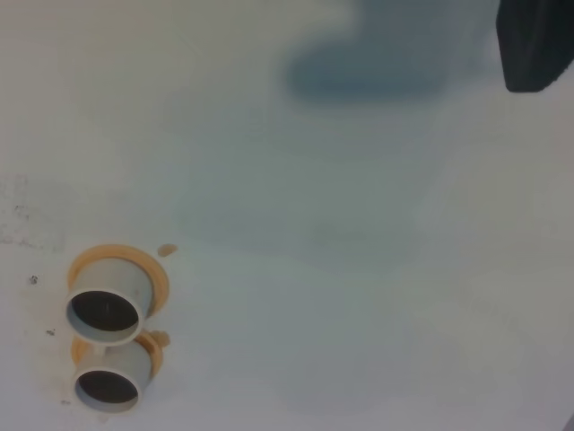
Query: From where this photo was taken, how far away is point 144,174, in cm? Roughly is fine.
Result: Approx. 31 cm.
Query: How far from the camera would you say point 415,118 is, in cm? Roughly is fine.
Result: Approx. 27 cm.
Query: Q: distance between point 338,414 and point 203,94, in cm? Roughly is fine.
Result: Approx. 23 cm.
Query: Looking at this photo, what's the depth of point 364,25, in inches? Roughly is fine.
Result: Approx. 10 in.
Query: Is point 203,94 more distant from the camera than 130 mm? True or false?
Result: True.
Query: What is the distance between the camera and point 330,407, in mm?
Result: Approx. 378 mm.
